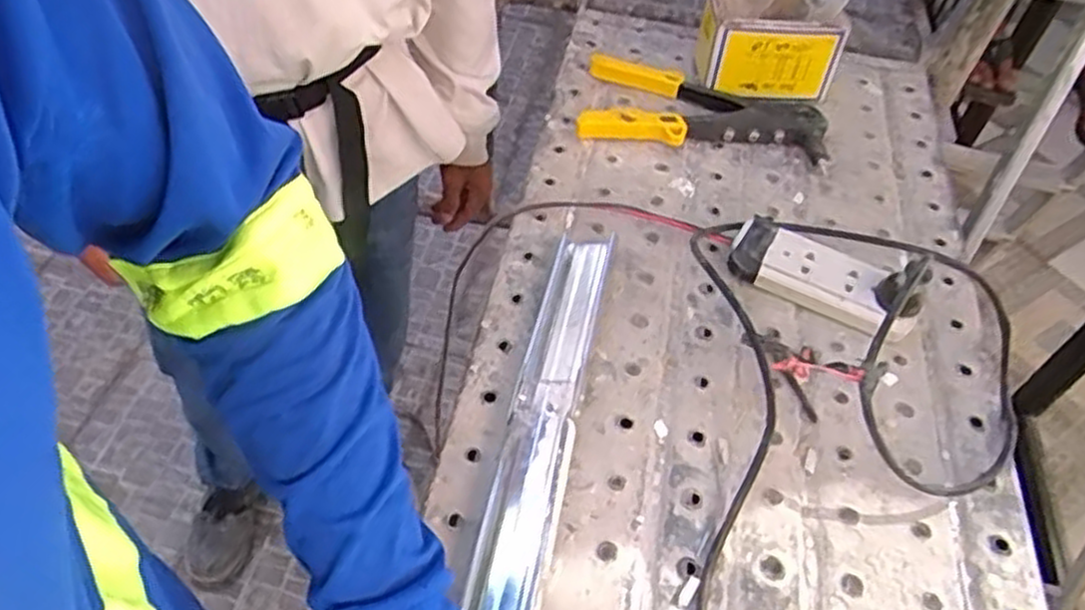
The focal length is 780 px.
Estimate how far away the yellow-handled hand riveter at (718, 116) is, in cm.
80.5
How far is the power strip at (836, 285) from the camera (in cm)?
66.0
